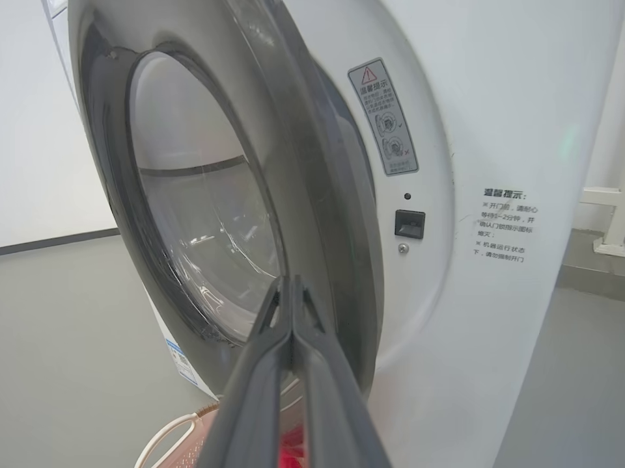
What's the camera depth reading for the point at (464,83)?
7.2 inches
what depth is the point at (78,197) at
50.1 inches
Give me the direct distance from the point at (458,322) to the point at (464,83).
6.4 inches
Guess how far the point at (193,301) is from the lens.
16.2 inches
